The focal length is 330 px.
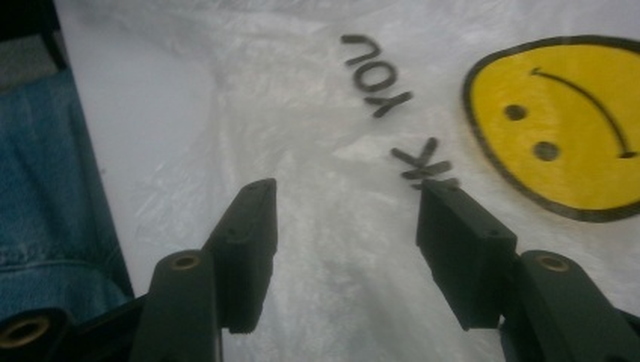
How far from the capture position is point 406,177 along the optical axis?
0.564ft

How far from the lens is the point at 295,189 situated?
0.171m

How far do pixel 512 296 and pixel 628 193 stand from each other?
0.485 ft

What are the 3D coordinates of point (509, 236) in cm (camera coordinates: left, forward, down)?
(-4.0, 6.9, 1.2)

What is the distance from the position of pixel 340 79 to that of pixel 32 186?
21.6cm

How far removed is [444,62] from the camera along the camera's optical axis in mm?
218

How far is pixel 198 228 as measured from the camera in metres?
0.161

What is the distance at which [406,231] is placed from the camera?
15.6 centimetres

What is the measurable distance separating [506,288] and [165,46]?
0.254m

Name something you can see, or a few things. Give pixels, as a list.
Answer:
- film (302, 113)

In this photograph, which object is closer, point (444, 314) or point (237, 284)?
point (237, 284)

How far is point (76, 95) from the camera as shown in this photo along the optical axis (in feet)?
0.784

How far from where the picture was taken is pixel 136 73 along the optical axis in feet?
0.723

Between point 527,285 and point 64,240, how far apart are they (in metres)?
0.254

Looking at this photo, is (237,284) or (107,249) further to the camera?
(107,249)

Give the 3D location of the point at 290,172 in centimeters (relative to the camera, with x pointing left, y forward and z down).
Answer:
(1.6, 17.6, -0.5)

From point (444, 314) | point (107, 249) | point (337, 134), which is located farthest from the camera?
point (107, 249)

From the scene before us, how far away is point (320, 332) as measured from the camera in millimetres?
135
